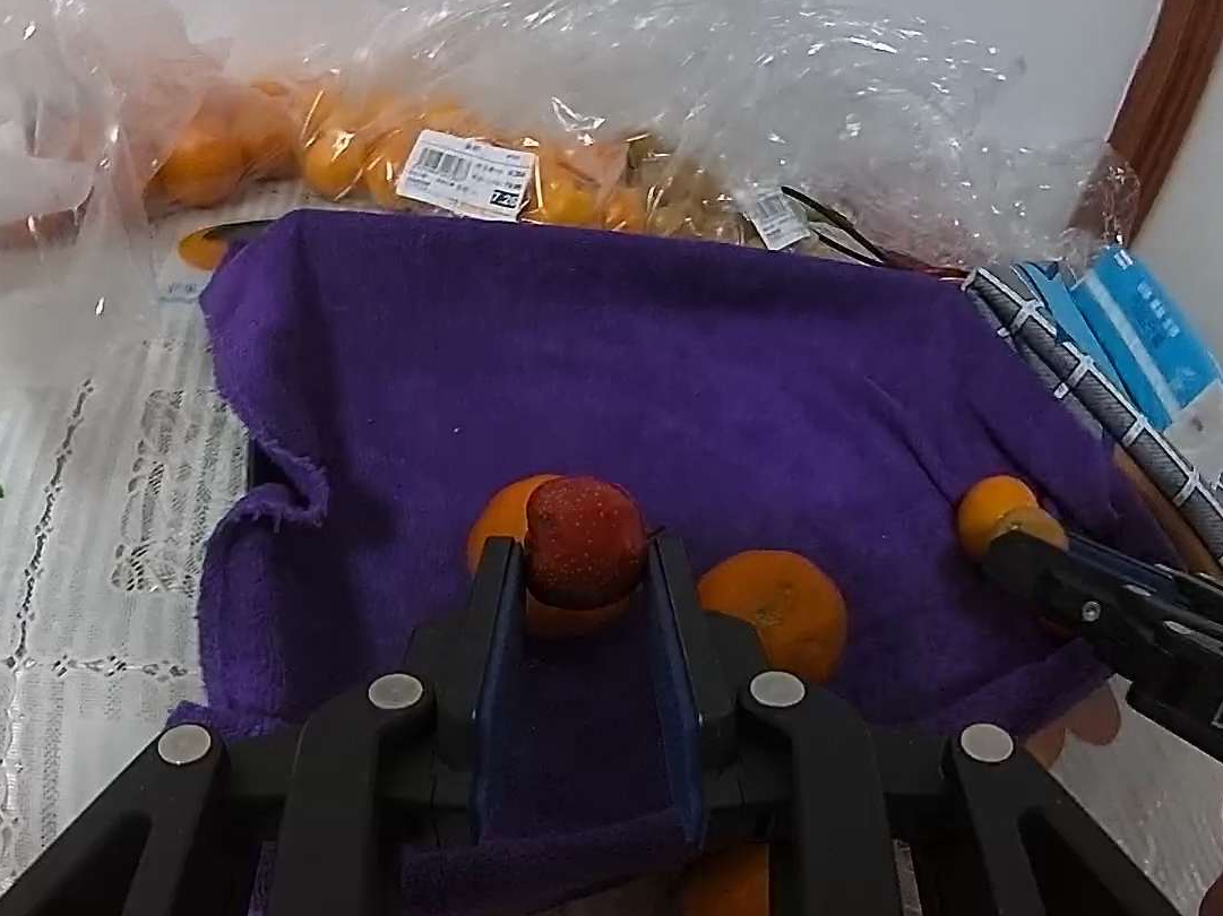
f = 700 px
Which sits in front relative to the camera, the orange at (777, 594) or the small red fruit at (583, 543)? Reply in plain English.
Depth-wise, of the orange at (777, 594) and the small red fruit at (583, 543), the nearer is the small red fruit.
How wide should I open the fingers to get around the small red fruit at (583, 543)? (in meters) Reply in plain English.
The true width of the small red fruit at (583, 543) is 0.020 meters.
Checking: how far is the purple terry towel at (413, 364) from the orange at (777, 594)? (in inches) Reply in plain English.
A straight line from the purple terry towel at (413, 364) to the orange at (777, 594) would be 5.3 inches long.
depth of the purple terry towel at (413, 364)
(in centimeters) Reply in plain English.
Looking through the camera, the purple terry towel at (413, 364) is about 22.4 centimeters away.
